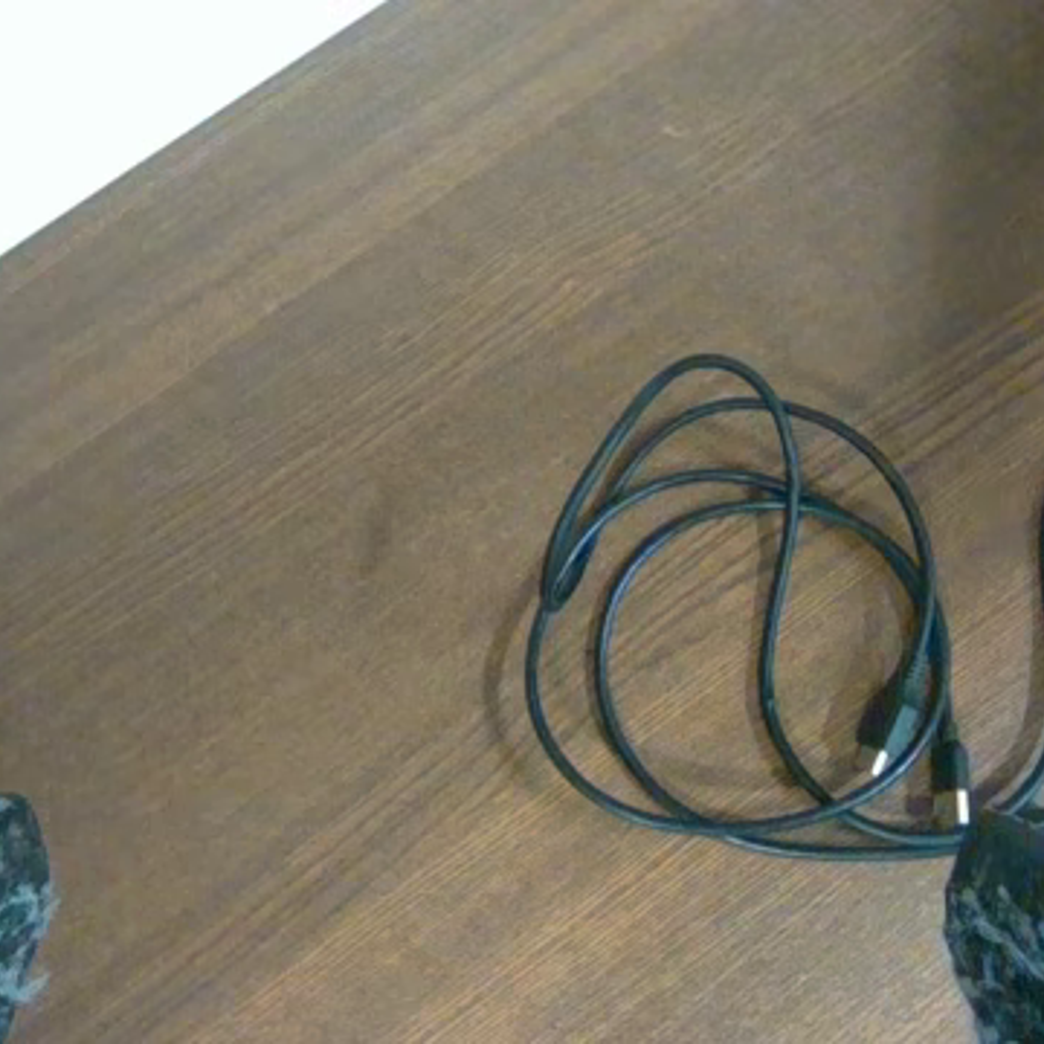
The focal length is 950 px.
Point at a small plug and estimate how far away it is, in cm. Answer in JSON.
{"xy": [949, 755], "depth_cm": 38.2}
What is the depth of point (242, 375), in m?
0.50
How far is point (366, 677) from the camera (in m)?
0.43
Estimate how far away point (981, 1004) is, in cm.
9.0
